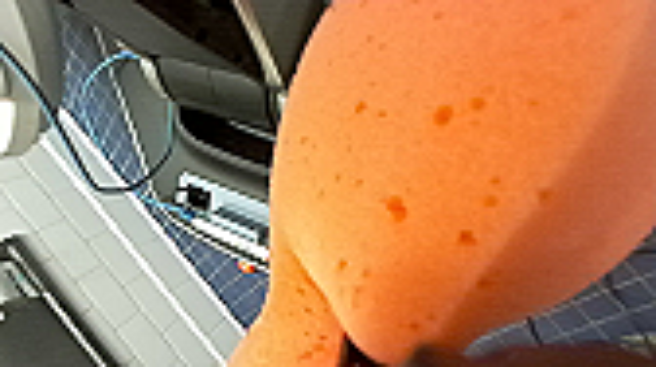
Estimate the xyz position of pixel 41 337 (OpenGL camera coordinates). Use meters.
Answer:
(-0.655, -0.357, -0.798)

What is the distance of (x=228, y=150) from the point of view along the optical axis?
0.389 metres

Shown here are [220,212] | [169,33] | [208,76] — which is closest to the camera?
[169,33]

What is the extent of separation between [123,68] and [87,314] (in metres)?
0.732

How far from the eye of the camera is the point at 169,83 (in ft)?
1.037

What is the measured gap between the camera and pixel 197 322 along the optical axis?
3.261ft

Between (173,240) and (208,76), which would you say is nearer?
(208,76)

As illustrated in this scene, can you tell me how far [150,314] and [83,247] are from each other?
26.1cm

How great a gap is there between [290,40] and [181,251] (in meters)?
0.872

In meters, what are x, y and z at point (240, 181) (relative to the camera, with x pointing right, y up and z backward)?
(-0.095, 0.006, -0.411)

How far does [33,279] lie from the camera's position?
833mm

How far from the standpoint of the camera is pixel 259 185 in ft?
1.315

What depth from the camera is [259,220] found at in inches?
15.95

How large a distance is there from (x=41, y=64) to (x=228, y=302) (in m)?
0.712

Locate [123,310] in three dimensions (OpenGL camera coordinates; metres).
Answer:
(-0.530, -0.336, -0.919)

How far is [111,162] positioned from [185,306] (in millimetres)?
471

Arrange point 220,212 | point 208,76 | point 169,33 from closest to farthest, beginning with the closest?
1. point 169,33
2. point 208,76
3. point 220,212

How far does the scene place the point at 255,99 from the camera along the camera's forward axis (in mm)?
278

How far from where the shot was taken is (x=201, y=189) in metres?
0.438

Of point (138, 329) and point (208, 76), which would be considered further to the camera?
point (138, 329)

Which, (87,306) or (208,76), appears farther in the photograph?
(87,306)

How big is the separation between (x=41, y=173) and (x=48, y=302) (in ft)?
1.233

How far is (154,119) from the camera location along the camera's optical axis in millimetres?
447
